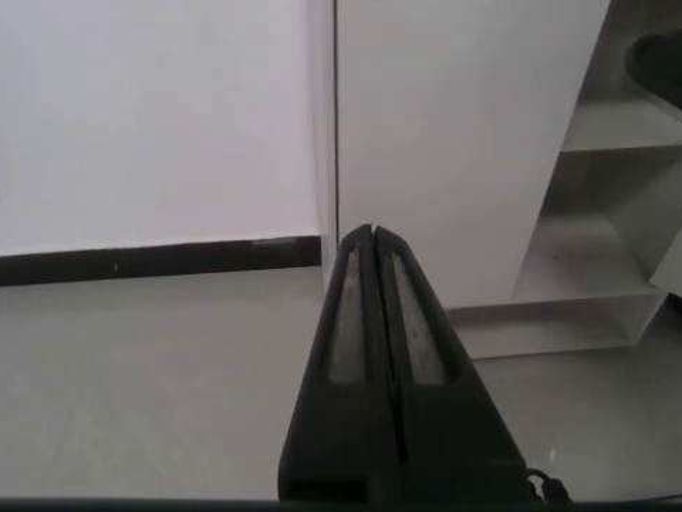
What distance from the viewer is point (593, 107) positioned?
72.4 centimetres

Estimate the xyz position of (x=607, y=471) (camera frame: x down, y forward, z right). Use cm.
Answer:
(31.9, 67.8, 39.5)

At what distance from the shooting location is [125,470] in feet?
2.161

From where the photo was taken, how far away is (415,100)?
1.623 feet

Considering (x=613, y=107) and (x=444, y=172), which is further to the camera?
(x=613, y=107)

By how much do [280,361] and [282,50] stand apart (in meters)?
0.509

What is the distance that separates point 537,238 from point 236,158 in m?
0.551

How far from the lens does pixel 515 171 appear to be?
0.562 metres

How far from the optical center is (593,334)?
0.840m

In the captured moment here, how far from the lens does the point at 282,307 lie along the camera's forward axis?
0.881m

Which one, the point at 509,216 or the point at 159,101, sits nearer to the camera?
the point at 509,216

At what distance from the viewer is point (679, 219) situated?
688 mm

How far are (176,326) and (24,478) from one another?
31.5 centimetres

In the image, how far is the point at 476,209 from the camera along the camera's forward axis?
1.944ft

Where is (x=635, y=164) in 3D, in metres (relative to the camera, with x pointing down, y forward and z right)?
(-0.152, 0.766, 0.488)

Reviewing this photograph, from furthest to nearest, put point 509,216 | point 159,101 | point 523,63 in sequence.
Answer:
1. point 159,101
2. point 509,216
3. point 523,63

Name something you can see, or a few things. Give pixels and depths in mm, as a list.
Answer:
- cabinet [463,128]: 521 mm

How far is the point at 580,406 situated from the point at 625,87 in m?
0.530
